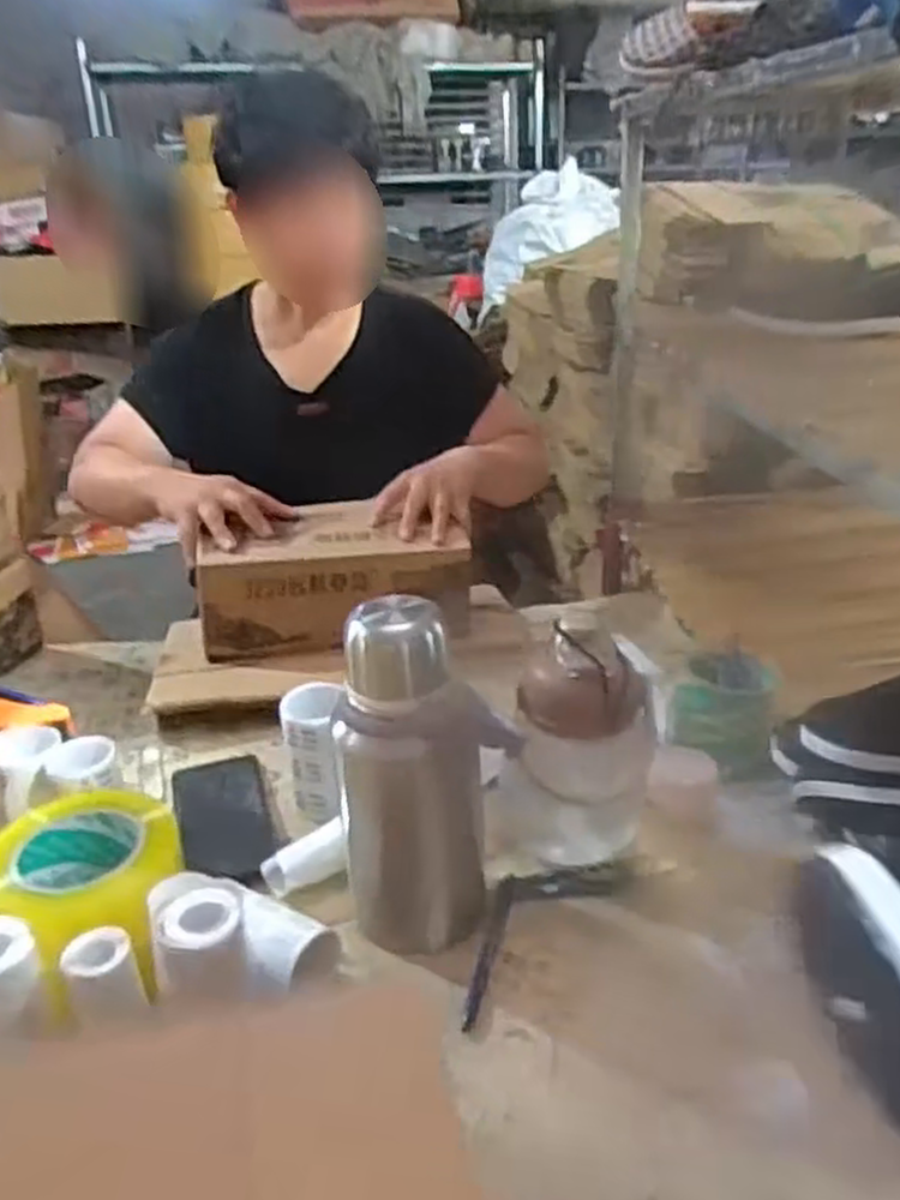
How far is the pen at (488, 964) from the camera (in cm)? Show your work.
Edges: (508, 877), (466, 1034)
True size across the view ≈ 11.1 cm
Size in pixels = √((508 − 466)² + (1034 − 877)²) = 163 px
Focal length ≈ 950 px
Depth = focal length × true size ÷ size in pixels = 950 × 11.1 ÷ 163 = 64.7 cm
